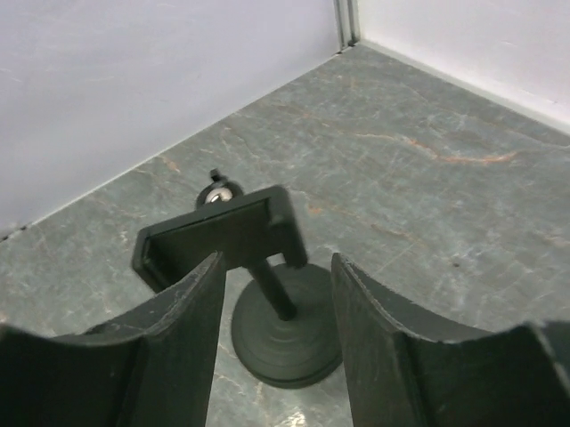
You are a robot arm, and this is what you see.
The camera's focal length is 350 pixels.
The round-based black mount at (294, 353) is positioned to the gripper's right.
The approach depth from the fingertips to the round-based black mount at (294, 353) is about 16 mm.
